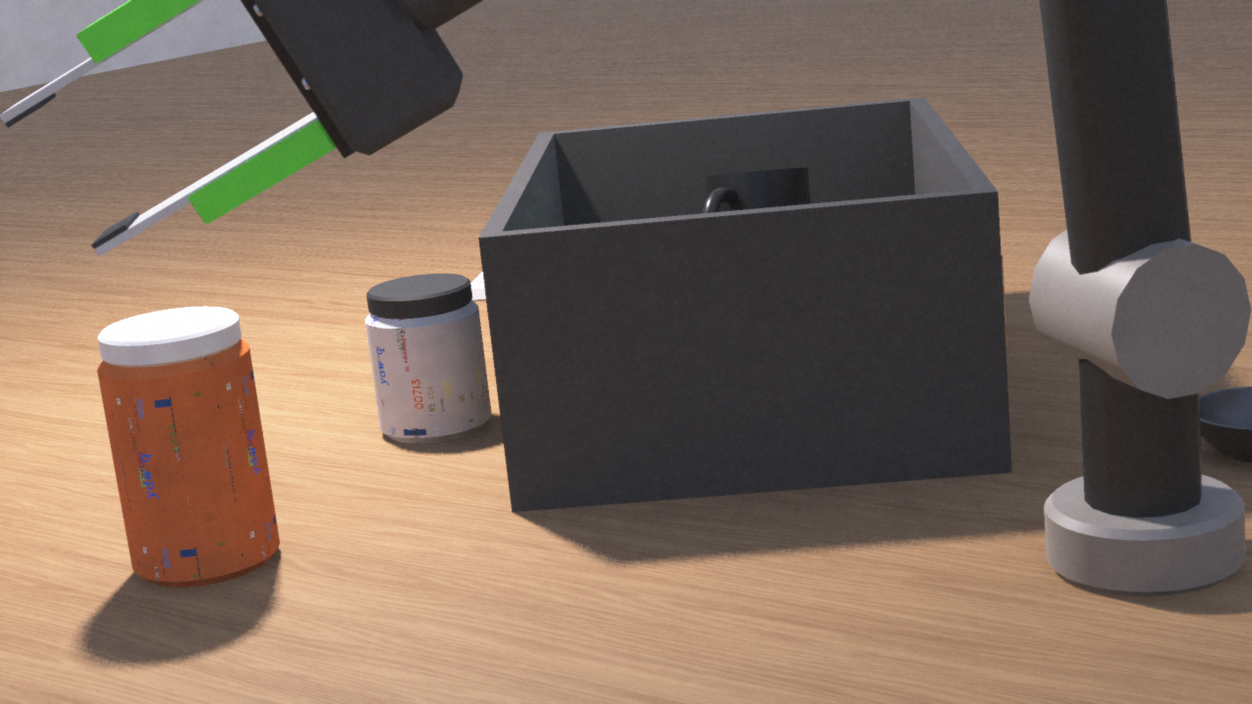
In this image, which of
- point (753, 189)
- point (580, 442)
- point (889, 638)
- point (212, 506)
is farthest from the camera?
point (753, 189)

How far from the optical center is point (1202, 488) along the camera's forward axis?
0.982 metres

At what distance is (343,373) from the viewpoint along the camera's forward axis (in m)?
1.517

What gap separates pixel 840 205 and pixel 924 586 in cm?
23.6

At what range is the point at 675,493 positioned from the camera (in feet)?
3.773

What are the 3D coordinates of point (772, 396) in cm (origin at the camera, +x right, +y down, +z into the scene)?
(8.6, 2.6, 113.1)

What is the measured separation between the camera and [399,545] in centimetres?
112.2

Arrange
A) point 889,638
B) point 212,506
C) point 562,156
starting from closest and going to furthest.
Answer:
point 889,638
point 212,506
point 562,156

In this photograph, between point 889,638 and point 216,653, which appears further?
point 216,653

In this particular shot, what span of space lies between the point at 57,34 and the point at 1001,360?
135.54 inches

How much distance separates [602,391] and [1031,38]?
7.262ft

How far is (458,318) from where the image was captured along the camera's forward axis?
1.295m

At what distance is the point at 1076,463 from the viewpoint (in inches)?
44.92

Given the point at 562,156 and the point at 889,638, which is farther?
the point at 562,156

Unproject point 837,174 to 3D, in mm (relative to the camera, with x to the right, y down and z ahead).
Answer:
(164, -138, 1485)

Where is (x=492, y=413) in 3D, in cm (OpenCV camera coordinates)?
(-9.5, 4.4, 136.7)

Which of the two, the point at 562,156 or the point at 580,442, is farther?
the point at 562,156

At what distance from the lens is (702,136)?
58.34 inches

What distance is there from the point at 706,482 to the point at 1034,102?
150.0 centimetres

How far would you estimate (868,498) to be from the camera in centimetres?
112.0

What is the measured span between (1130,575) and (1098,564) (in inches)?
0.63

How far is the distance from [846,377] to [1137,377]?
0.241 meters

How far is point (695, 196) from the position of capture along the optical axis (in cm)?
149.4
